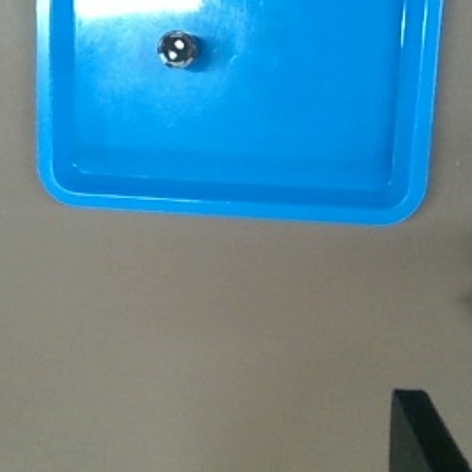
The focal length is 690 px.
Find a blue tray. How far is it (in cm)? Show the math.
Pixel: (303, 0)
Edge pixels: (38, 51), (435, 62)
Size in the image = √((435 − 38)² + (62 − 51)²) = 397 px
Actual size ≈ 33.1 cm
Distance = focal length × actual size ÷ size in the image = 690 × 33.1 ÷ 397 = 57.5 cm
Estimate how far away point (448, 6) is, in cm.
57.3
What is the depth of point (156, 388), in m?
0.652
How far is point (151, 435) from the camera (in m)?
0.662
